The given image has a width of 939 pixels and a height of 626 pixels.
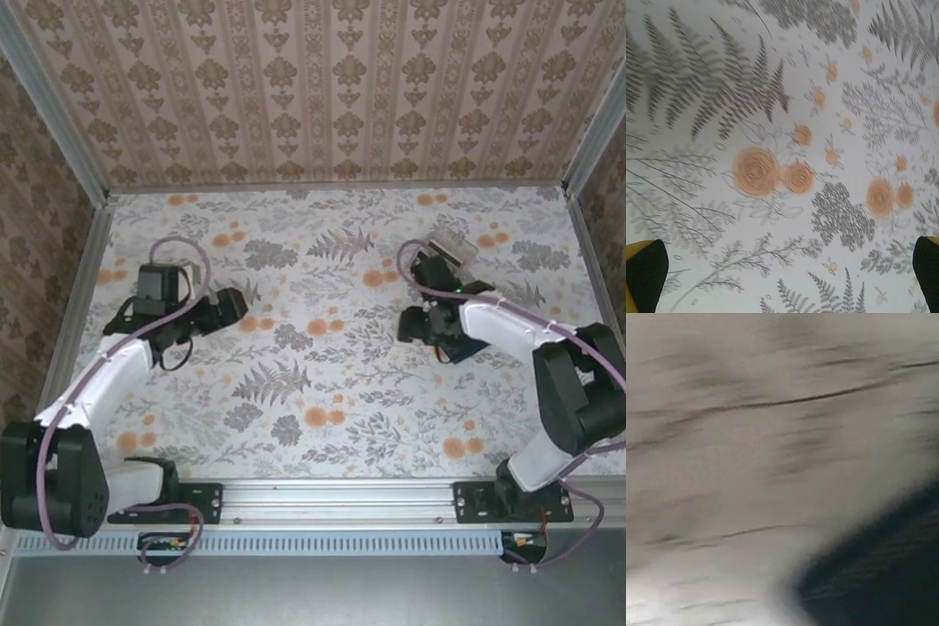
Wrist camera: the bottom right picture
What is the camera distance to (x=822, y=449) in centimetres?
11.9

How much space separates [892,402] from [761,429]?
2.5 cm

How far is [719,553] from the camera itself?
11.9 cm

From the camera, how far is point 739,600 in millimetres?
121

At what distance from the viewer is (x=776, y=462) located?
0.119 metres

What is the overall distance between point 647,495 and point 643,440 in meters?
0.011

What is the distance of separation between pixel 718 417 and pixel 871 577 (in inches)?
1.72

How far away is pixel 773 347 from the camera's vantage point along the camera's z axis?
11.6 cm

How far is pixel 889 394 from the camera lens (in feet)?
0.392

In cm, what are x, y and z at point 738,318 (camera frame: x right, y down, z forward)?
(-0.9, -2.9, 11.5)

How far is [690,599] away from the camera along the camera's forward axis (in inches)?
4.71

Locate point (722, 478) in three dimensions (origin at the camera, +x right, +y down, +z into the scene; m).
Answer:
(-0.012, 0.002, 0.118)

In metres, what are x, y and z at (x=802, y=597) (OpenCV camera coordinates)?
(0.004, 0.026, 0.122)

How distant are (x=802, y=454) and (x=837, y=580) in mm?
26

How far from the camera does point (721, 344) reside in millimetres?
115

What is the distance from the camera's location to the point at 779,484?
11.9cm
